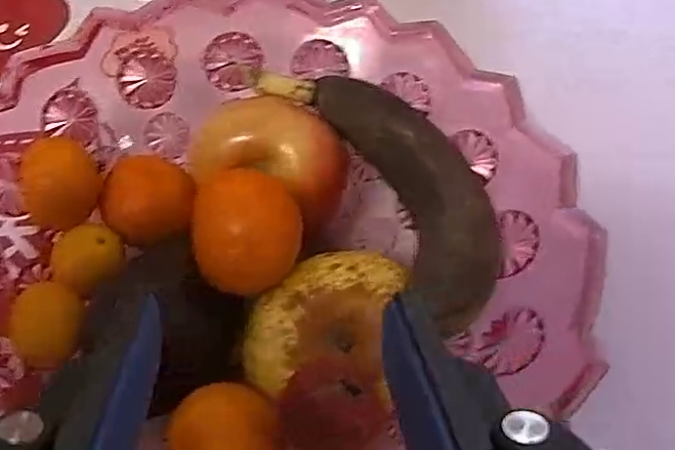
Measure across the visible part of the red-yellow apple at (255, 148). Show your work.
Physical span ≈ 6.4 cm
Endpoints: (199, 127), (345, 182)
Span in the image = √((345 − 199)² + (182 − 127)²) = 156 px
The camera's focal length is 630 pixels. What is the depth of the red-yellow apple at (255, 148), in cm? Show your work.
Depth = focal length × physical span ÷ span in the image = 630 × 6.4 ÷ 156 = 25.8 cm
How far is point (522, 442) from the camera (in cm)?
7.3
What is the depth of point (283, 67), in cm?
30.2
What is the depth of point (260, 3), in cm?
29.7
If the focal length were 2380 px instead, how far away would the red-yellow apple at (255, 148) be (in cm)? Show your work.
Depth = focal length × physical span ÷ span in the image = 2380 × 6.4 ÷ 156 = 97.6 cm
